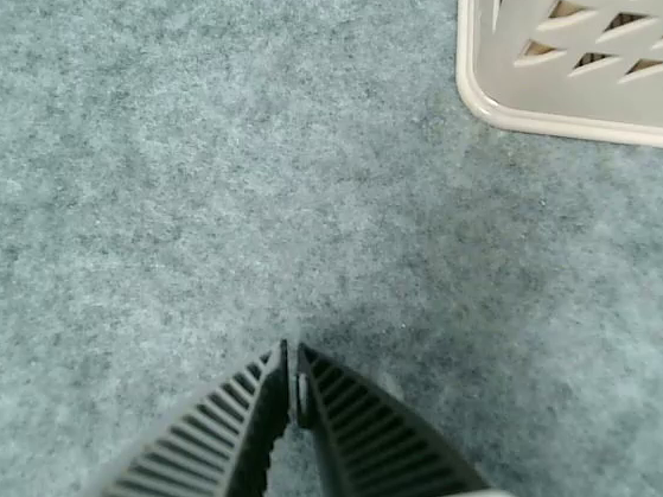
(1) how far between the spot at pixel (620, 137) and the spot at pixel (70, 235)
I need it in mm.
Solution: Approximately 171 mm.
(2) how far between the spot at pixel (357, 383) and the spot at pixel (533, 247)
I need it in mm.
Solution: Approximately 86 mm.
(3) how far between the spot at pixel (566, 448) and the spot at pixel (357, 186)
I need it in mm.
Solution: Approximately 97 mm.
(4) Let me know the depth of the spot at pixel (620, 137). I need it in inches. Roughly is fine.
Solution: I'd estimate 7 in.
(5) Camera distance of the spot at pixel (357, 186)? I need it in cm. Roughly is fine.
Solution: 17 cm from the camera.
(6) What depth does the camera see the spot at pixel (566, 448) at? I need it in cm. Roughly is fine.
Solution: The depth is 16 cm.
